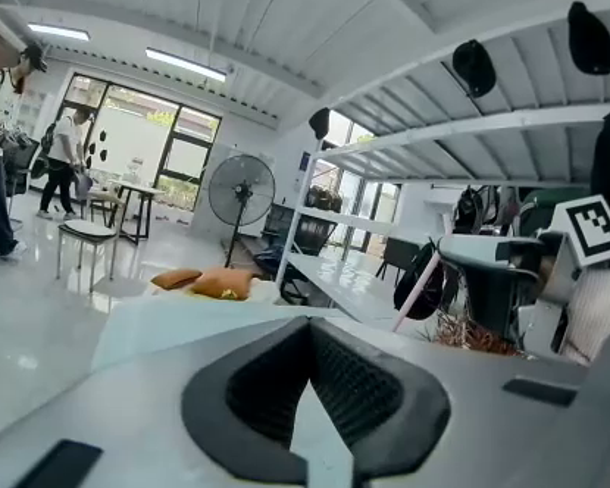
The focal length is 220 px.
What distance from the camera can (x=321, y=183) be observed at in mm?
5315

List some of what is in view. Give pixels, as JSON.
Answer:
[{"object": "straw", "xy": [422, 284]}]

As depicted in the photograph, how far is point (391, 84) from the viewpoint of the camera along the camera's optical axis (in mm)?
1058

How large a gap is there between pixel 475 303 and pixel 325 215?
1102 millimetres

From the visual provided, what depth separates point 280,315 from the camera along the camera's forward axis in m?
0.69

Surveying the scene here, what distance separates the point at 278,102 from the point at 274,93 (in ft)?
0.98

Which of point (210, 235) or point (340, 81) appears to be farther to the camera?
point (210, 235)

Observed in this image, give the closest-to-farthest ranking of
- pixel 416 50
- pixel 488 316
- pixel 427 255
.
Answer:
pixel 488 316 → pixel 427 255 → pixel 416 50

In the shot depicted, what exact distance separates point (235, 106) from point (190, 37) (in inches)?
81.66

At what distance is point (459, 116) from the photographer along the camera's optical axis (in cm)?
112.7

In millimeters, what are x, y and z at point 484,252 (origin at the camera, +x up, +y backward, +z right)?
(-14, -204, 193)

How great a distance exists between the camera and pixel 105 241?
1348mm

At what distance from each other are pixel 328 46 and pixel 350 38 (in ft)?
0.99

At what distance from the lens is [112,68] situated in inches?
104.22

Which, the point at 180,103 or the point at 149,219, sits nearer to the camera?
the point at 149,219

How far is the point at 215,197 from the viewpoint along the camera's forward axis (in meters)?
2.27

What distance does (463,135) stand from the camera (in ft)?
2.25

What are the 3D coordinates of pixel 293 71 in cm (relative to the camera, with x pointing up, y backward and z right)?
(244.3, -258.2, -16.1)
